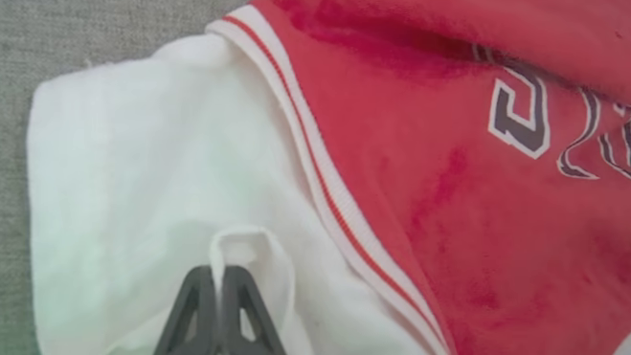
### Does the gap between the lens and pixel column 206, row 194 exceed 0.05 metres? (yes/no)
Yes

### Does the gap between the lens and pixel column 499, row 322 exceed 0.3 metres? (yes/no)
No

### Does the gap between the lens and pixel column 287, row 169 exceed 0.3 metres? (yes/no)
No

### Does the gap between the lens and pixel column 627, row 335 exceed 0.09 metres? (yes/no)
Yes

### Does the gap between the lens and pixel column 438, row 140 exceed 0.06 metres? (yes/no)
Yes

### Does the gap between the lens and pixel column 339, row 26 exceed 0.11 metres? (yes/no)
Yes

